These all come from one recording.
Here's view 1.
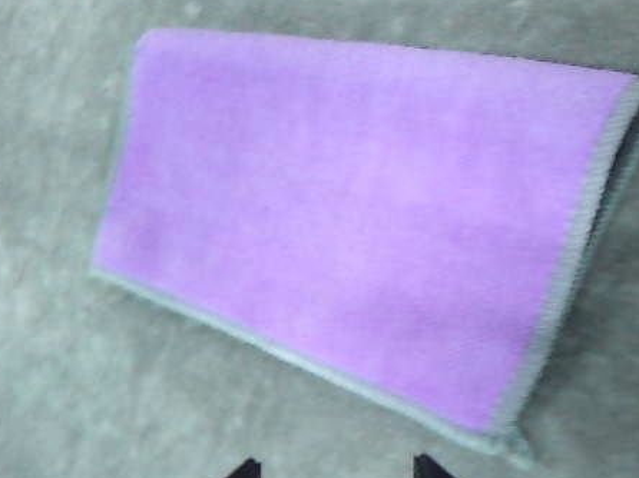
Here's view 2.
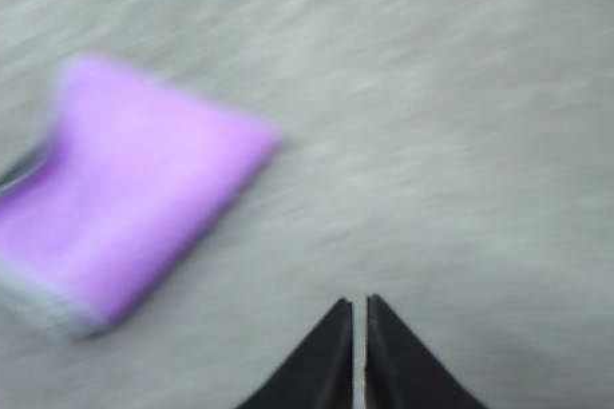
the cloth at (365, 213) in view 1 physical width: 4.9 inches
